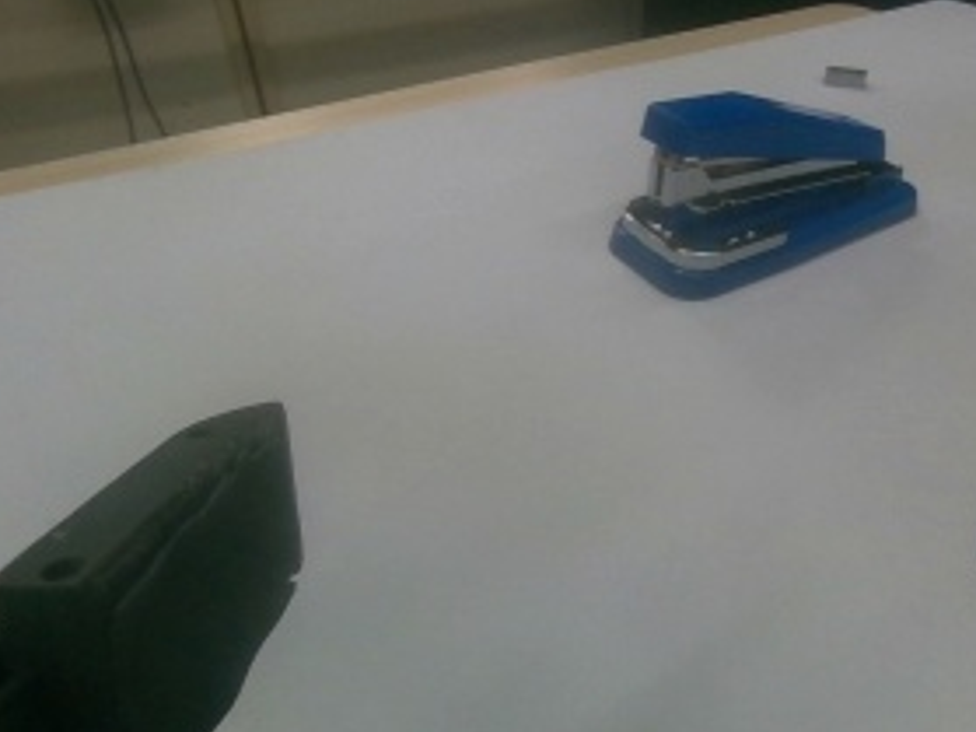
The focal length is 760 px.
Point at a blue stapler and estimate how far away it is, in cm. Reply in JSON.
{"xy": [774, 183], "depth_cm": 29.5}
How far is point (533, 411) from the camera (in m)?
0.235
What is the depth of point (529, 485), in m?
0.211
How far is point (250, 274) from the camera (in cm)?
29.6
